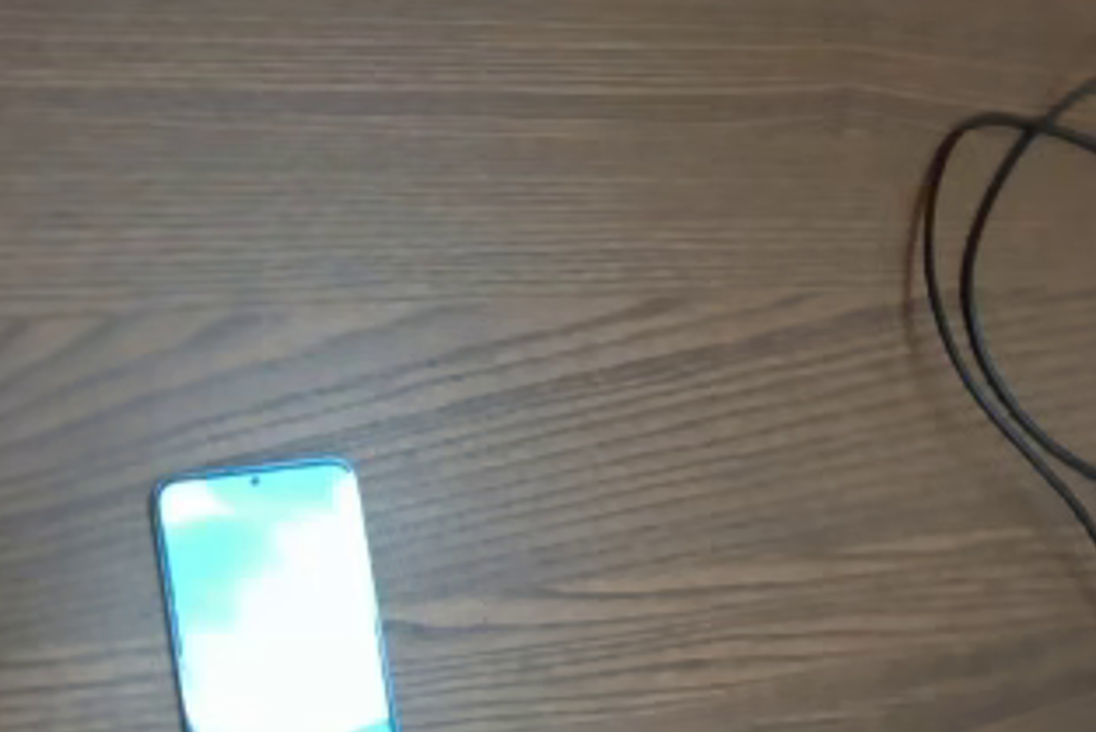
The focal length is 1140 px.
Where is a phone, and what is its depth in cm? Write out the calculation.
Pixel: (264, 548)
Opposite edges: (179, 698), (387, 665)
Apparent span = √((387 − 179)² + (698 − 665)²) = 211 px
Actual span ≈ 7.6 cm
Depth = focal length × actual span / apparent span = 1140 × 7.6 / 211 = 41.1 cm
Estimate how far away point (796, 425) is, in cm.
51.7
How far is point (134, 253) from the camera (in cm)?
43.1
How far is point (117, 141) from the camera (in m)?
0.434
